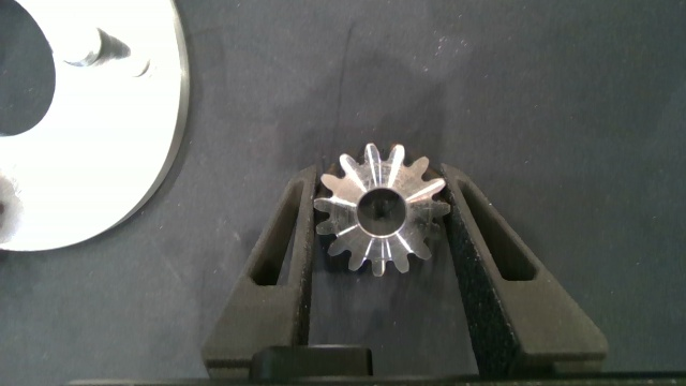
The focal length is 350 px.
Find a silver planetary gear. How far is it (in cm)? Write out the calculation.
Location: (382, 208)
Opposite edges: (353, 269), (404, 150)
Apparent size = √((404 - 353)² + (269 - 150)²) = 129 px
Physical size ≈ 4.2 cm
Depth = focal length × physical size / apparent size = 350 × 4.2 / 129 = 11.4 cm
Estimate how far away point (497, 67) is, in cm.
12.2
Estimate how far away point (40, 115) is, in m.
0.132
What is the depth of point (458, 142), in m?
0.127
